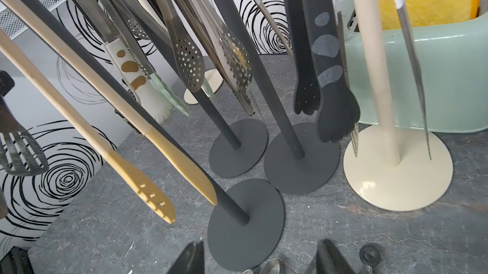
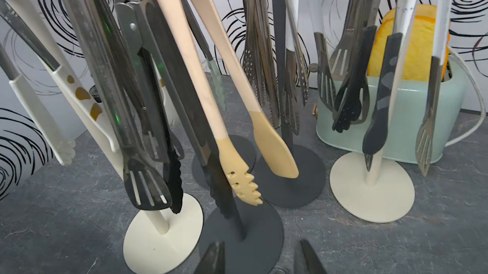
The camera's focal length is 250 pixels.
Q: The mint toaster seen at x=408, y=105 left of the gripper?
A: No
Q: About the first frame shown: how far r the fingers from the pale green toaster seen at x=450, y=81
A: 12.3 inches
